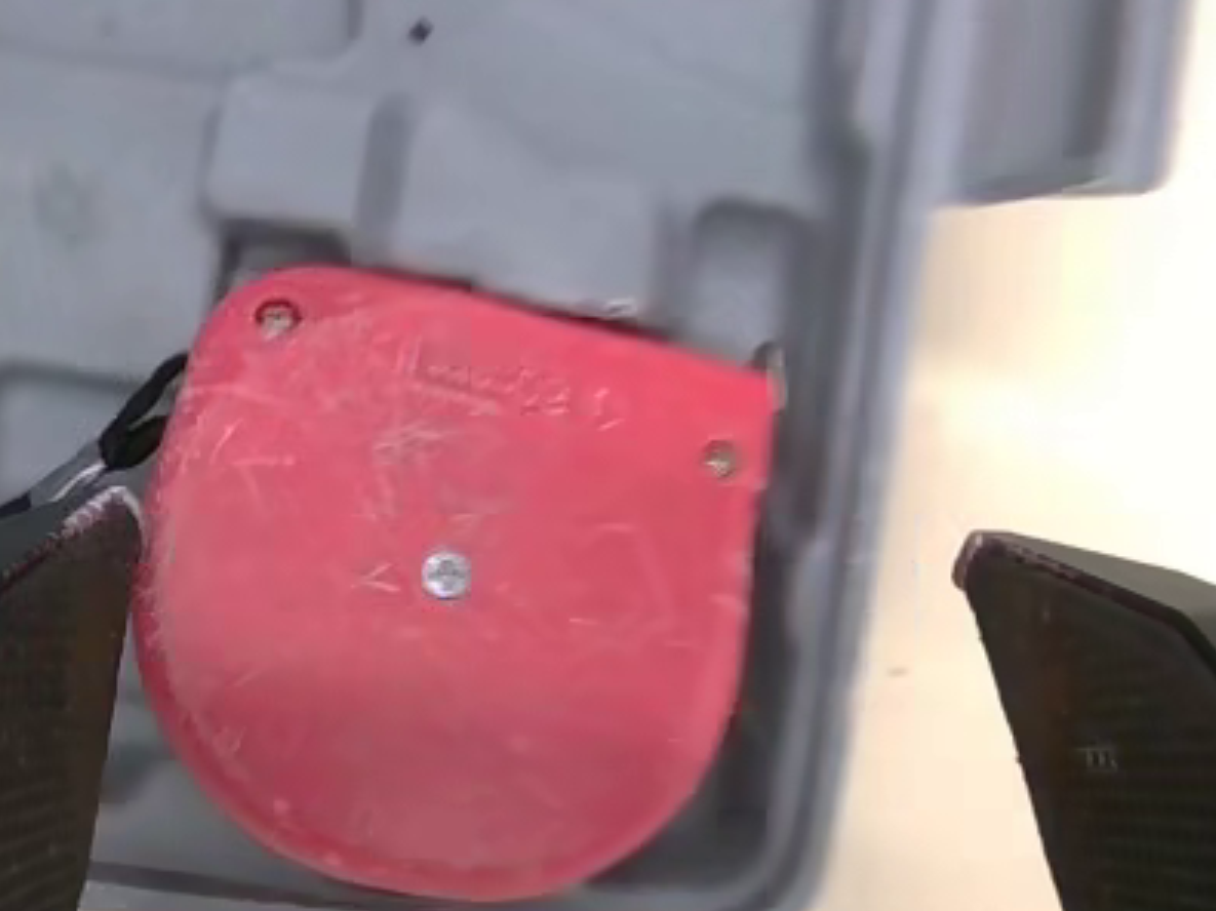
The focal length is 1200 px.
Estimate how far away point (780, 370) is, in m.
0.13
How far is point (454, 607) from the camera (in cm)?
10.8
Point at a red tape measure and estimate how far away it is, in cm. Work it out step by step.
Pixel: (457, 623)
Opposite edges: (392, 892), (492, 297)
Size in pixels = √((492 - 392)² + (892 - 297)²) = 603 px
Real size ≈ 5.5 cm
Depth = focal length · real size / size in pixels = 1200 · 5.5 / 603 = 10.9 cm
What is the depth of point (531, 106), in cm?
12.8
